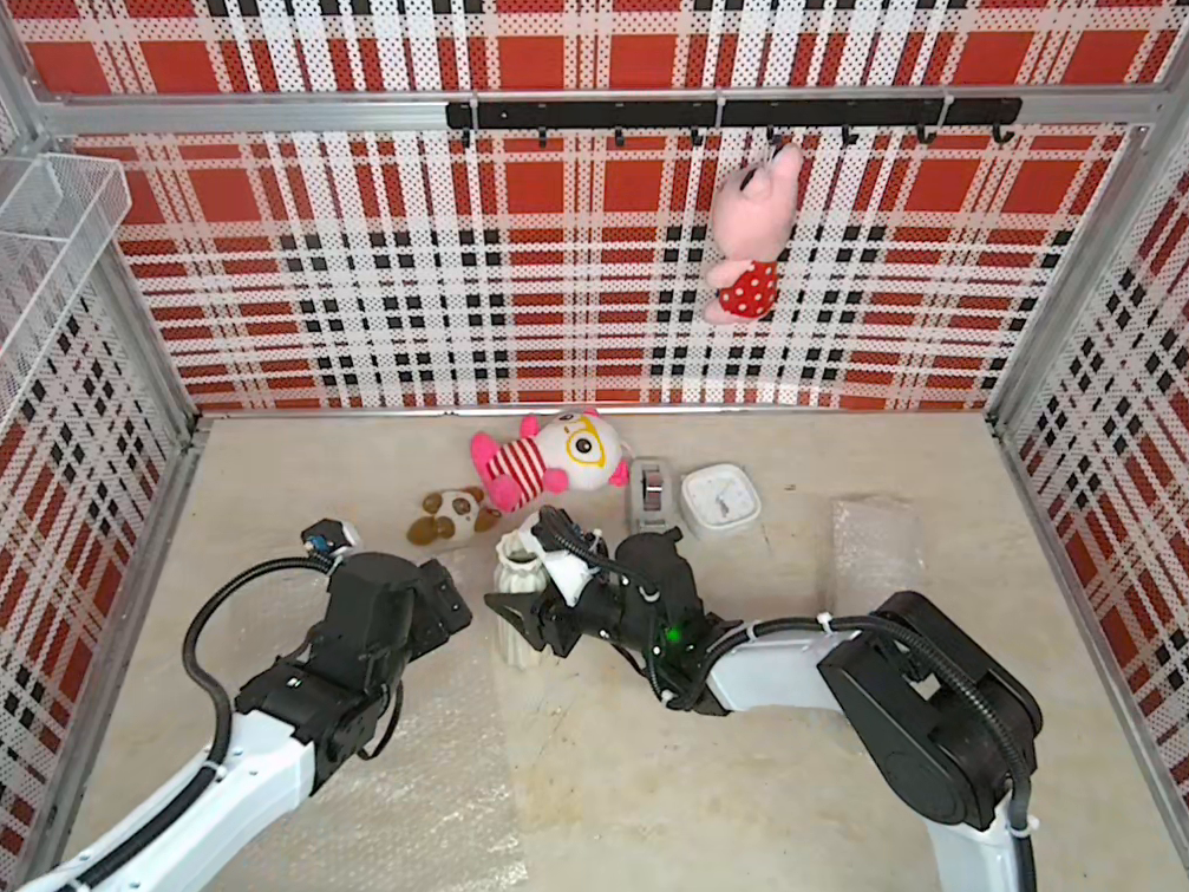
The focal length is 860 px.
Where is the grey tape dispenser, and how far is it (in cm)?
(655, 480), 109.0 cm
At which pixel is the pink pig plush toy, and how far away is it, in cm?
(755, 209), 92.6 cm
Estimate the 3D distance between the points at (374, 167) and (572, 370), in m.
0.401
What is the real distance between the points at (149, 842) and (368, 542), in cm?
64.0
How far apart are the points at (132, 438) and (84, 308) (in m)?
0.188
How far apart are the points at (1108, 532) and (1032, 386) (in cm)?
23.9
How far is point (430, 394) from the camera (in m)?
1.285
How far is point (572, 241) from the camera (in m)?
1.074
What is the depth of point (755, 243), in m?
0.952
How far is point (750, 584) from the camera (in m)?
1.034
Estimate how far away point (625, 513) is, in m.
1.107
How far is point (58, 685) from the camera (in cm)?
97.5
